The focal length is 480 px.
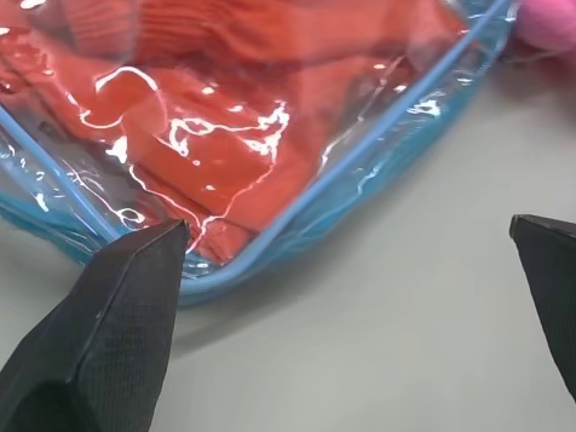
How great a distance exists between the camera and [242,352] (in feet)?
0.496

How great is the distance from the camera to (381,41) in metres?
0.192

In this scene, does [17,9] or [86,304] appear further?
[17,9]

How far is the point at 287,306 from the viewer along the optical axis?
16.2 centimetres

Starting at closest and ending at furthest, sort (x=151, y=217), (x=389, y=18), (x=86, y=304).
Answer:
1. (x=86, y=304)
2. (x=151, y=217)
3. (x=389, y=18)

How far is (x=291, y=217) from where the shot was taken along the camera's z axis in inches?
5.74

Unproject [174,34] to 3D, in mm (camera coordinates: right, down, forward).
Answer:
(-39, -63, 163)

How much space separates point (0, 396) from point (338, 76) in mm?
154

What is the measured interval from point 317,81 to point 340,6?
4.0cm

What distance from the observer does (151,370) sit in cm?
7.7

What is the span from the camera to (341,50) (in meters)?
0.184

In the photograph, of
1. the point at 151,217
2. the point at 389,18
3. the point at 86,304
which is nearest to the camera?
the point at 86,304

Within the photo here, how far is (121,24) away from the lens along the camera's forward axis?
0.519ft

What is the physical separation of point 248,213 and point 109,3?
0.087 m

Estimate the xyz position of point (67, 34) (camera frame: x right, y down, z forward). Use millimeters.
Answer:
(-72, -60, 154)

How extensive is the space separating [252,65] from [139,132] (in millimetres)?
50

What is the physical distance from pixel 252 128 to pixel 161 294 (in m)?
0.093

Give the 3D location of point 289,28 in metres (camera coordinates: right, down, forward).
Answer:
(0.001, -0.072, 0.181)

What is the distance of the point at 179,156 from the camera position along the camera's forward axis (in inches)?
5.81

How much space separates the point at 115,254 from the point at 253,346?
88 mm

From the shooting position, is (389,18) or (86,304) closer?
(86,304)

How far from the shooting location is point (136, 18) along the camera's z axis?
0.160 m
